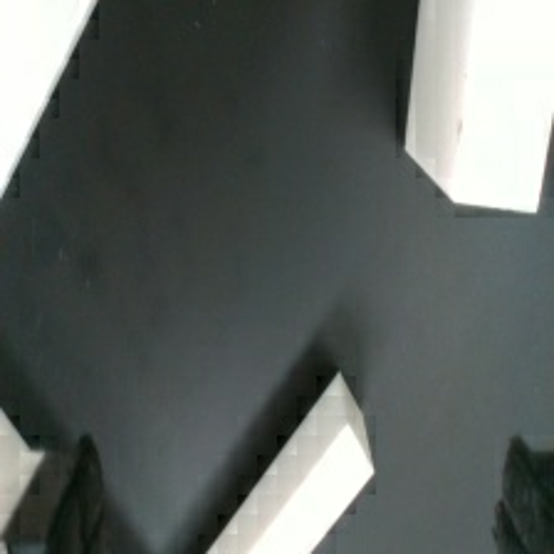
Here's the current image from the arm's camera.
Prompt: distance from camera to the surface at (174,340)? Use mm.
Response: 213

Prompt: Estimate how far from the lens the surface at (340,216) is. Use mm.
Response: 200

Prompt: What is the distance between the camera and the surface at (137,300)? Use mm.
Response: 209

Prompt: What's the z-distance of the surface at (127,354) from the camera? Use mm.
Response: 215

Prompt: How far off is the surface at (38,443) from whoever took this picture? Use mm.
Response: 226

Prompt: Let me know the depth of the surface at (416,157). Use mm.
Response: 176

